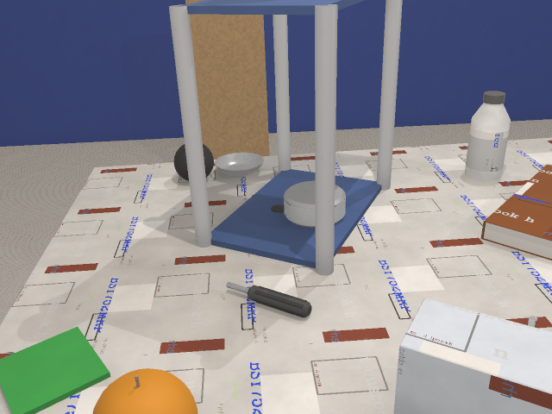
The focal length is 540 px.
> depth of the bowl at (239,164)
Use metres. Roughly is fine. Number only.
0.96
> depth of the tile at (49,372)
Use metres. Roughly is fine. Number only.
0.50
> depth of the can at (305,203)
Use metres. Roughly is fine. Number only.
0.71
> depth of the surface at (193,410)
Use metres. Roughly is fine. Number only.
0.40
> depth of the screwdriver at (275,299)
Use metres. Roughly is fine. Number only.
0.57
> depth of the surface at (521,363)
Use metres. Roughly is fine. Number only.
0.39
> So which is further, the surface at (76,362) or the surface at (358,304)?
surface at (358,304)
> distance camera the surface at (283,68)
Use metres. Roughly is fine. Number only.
0.84
